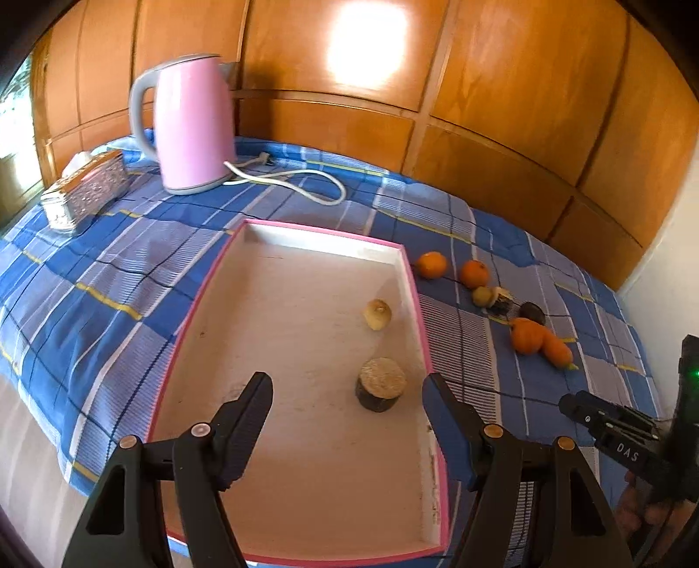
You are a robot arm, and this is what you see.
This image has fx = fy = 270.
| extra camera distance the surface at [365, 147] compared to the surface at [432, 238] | 81 mm |
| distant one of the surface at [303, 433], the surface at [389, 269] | the surface at [389, 269] |
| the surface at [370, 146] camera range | 469 mm |
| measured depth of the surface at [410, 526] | 136 mm |
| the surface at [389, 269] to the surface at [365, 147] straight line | 322 mm |
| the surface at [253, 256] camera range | 282 mm |
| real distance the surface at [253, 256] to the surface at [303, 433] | 195 mm |
